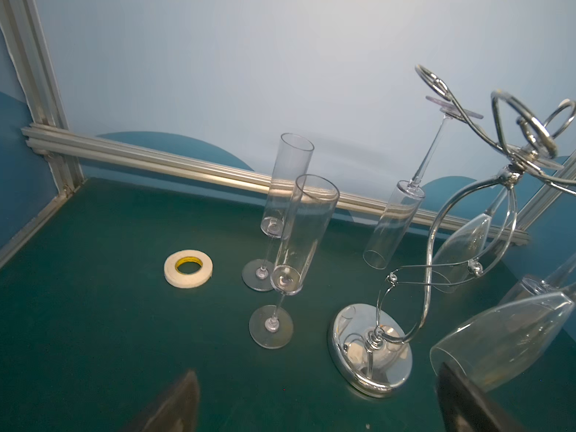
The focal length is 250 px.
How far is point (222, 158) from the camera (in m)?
0.537
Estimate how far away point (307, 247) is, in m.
0.272
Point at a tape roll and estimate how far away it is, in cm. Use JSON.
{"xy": [179, 279], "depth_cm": 38.7}
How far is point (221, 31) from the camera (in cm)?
40.7
